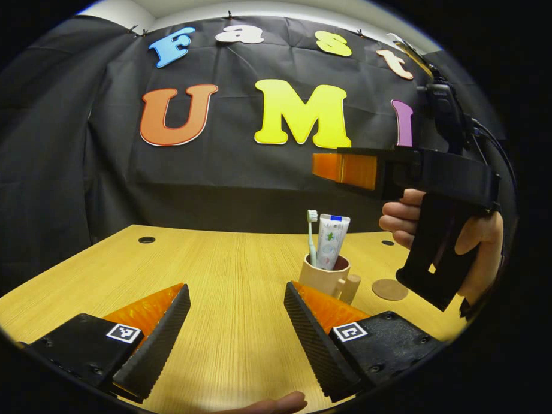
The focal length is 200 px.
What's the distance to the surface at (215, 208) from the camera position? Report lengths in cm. 61.0 centimetres
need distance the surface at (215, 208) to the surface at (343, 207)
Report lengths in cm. 45.8 centimetres
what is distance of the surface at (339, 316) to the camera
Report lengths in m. 0.092 metres
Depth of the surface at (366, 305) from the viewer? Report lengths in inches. 10.3 inches
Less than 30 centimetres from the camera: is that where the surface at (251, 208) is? No
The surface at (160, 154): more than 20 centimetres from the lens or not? Yes
